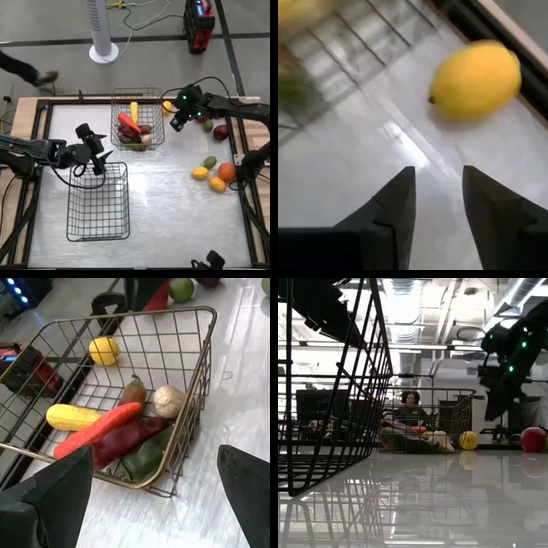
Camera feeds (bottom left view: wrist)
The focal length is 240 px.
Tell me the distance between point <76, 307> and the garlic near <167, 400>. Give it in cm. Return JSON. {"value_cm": 283.9}
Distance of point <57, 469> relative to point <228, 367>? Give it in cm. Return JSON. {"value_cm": 35.5}
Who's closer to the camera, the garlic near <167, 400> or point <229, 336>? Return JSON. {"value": "garlic near <167, 400>"}
